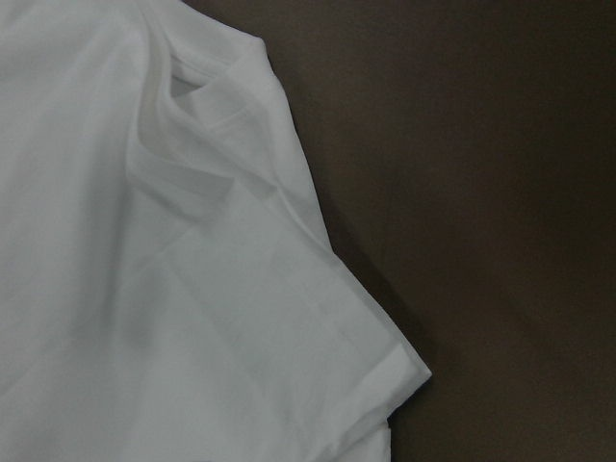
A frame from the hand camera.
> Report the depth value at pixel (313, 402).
Somewhere near 0.215 metres.
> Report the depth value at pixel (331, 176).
Somewhere near 0.221 metres.
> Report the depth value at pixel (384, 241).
Somewhere near 0.216 metres.
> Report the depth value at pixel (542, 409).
Somewhere near 0.201 metres.
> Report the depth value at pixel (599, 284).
Somewhere near 0.199 metres.
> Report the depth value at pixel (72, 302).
Somewhere near 0.236 metres.
